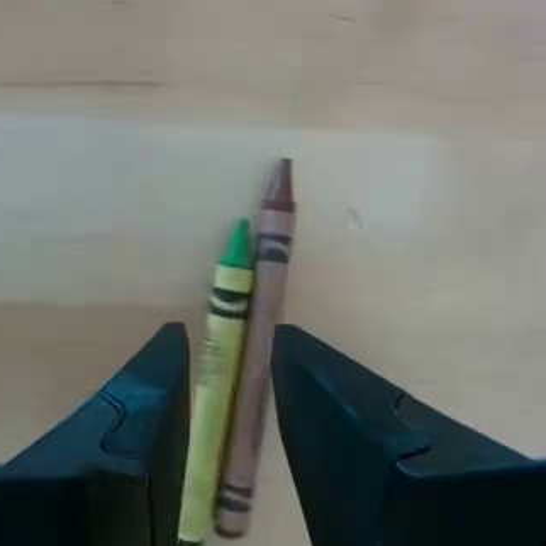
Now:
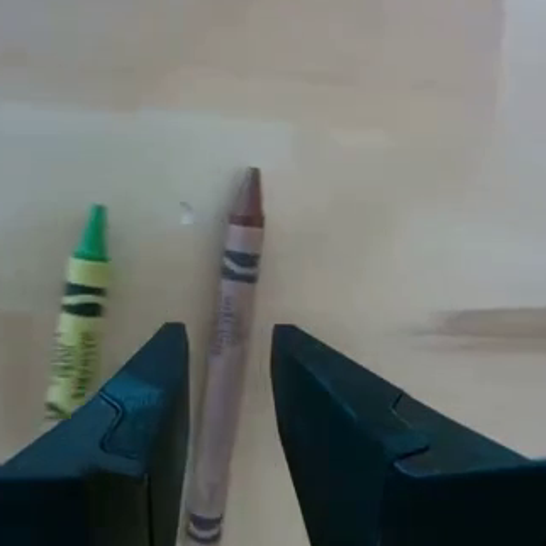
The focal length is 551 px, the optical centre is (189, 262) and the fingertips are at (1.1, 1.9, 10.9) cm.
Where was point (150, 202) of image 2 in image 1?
[321, 210]
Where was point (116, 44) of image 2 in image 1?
[295, 71]
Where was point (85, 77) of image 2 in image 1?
[268, 100]
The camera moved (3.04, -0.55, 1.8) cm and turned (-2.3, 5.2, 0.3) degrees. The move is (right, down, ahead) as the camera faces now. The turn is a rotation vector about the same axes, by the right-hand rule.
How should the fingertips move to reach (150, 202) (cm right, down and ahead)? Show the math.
In image 1: (321, 210)
Lens distortion: small
Without the rotation = (321, 210) rotated by (2.3, -5.2, -0.3) degrees = (269, 188)
Disparity in x = 269 - 150 = 119 px
Pixels from centre = 269 - 189 = 80 px
Depth = (focal length · move right - pixels from centre · move ahead) / disparity = (551 · 3.04 - 80 · 1.8) / 119 = (1675.04 - 144) / 119 = 1531.04 / 119 = 12.9 cm
Right of the camera = (x - centre x) · depth / focal length = (150 - 189) · 12.9 / 551 = -0.9 cm
Down from the camera = (y - centre y) · depth / focal length = (202 - 262) · 12.9 / 551 = -1.4 cm
Offset = (right, down, depth) - fingertips = (-0.9, -1.4, 12.9) - (1.1, 1.9, 10.9) = (-2.0, -3.3, 2.0) cm
If I closed now, would that point be between the fingertips? no
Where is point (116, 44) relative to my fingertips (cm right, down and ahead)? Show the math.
In image 1: (295, 71)
Lens distortion: small
Without the rotation = (295, 71) rotated by (2.3, -5.2, -0.3) degrees = (244, 48)
Disparity in x = 244 - 116 = 128 px
Pixels from centre = 244 - 189 = 55 px
Depth = (focal length · move right - pixels from centre · move ahead) / disparity = (551 · 3.04 - 55 · 1.8) / 128 = (1675.04 - 99) / 128 = 1576.04 / 128 = 12.3 cm
Right of the camera = (x - centre x) · depth / focal length = (116 - 189) · 12.3 / 551 = -1.6 cm
Down from the camera = (y - centre y) · depth / focal length = (44 - 262) · 12.3 / 551 = -4.9 cm
Offset = (right, down, depth) - fingertips = (-1.6, -4.9, 12.3) - (1.1, 1.9, 10.9) = (-2.7, -6.8, 1.4) cm
If I closed now, would that point be between the fingertips? no
